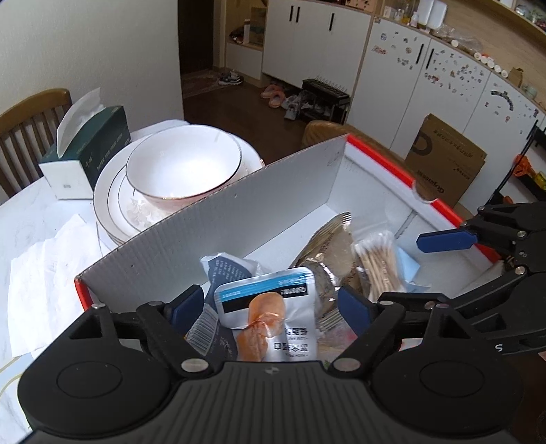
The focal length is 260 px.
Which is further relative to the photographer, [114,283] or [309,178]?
[309,178]

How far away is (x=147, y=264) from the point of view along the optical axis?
0.565 ft

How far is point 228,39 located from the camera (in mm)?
2274

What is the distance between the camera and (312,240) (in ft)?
0.801

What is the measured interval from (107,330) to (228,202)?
141mm

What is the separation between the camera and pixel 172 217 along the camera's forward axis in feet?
0.538

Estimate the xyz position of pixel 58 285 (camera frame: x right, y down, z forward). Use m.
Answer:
(-0.247, 0.071, 0.216)

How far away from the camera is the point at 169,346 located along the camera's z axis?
6.8 cm

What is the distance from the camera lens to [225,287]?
0.569 ft

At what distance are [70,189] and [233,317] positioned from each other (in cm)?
30.3

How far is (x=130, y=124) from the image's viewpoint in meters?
0.976

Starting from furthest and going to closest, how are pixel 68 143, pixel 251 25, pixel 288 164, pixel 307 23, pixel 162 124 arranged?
pixel 251 25 > pixel 307 23 > pixel 162 124 > pixel 68 143 > pixel 288 164

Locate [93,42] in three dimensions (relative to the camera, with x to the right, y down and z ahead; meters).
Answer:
(-0.660, -0.667, 0.605)

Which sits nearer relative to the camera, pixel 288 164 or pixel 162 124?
pixel 288 164

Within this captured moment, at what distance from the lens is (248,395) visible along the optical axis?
4.8cm

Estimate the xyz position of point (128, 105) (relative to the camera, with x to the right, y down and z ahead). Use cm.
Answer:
(-61.9, -50.5, 91.0)

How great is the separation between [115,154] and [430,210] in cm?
42.4

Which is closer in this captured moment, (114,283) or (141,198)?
(114,283)

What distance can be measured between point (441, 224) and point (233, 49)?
285.3 cm

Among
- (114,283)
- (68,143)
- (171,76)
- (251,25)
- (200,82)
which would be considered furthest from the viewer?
(200,82)

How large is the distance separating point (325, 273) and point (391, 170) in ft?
0.398

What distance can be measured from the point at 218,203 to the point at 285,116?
1.948 metres

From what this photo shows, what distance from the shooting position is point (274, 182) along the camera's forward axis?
225mm
